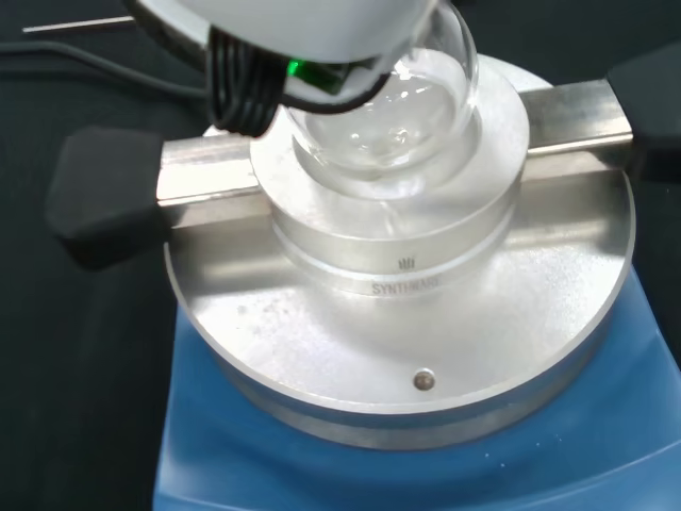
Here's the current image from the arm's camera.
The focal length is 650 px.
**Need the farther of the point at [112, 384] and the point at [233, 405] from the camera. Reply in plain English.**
The point at [112, 384], I'd say.

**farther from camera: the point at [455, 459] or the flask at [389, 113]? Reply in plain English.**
The point at [455, 459] is deeper.

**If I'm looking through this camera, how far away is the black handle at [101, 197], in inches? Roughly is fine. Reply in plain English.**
Depth: 7 inches.

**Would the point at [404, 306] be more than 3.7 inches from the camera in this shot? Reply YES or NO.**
YES

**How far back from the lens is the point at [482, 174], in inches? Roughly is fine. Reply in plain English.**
About 7 inches.

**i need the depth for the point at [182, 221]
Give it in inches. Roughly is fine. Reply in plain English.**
The camera is 7 inches from the point at [182, 221].

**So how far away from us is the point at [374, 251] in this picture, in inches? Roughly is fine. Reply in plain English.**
Looks like 7 inches.

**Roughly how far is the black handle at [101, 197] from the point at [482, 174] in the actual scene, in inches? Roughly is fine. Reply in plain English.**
I'd say 4 inches.

